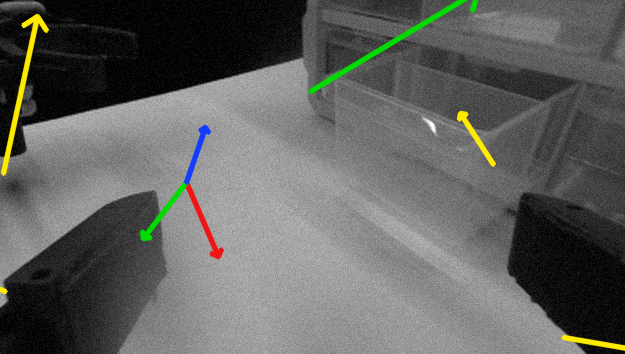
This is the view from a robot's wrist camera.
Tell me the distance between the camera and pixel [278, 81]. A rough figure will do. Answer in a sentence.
The distance between the lens and pixel [278, 81] is 54 centimeters.
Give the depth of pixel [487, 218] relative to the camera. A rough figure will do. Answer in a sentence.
The camera depth at pixel [487, 218] is 24 centimeters.
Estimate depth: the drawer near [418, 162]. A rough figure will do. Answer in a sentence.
The drawer near [418, 162] sits 22 centimeters from the camera.
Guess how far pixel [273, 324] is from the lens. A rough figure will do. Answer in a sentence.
Pixel [273, 324] sits 21 centimeters from the camera.
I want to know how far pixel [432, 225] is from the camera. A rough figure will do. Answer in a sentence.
The distance from the camera to pixel [432, 225] is 24 centimeters.
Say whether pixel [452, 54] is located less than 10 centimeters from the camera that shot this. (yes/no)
No
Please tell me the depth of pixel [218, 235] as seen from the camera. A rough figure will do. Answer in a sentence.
The range from the camera to pixel [218, 235] is 27 centimeters.
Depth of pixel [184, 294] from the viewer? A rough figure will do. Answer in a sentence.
The distance between the lens and pixel [184, 294] is 23 centimeters.
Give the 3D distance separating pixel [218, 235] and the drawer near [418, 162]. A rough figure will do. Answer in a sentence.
Measured in 3D, the distance from pixel [218, 235] to the drawer near [418, 162] is 15 centimeters.
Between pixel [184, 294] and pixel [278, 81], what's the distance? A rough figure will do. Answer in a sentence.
The real-world distance between pixel [184, 294] and pixel [278, 81] is approximately 38 centimeters.
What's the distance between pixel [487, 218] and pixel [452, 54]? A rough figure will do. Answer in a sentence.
Measured in 3D, the distance from pixel [487, 218] to pixel [452, 54] is 13 centimeters.
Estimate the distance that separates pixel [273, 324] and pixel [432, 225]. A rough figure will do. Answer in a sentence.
Pixel [273, 324] and pixel [432, 225] are 12 centimeters apart.
